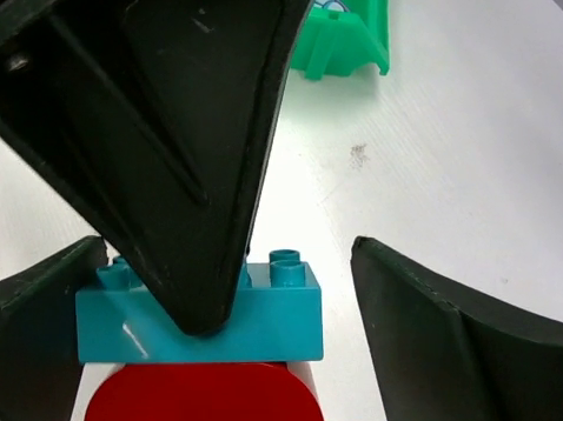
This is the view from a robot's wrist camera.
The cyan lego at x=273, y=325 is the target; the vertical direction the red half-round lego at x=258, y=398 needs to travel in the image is up.
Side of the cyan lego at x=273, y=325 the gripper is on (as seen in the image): left
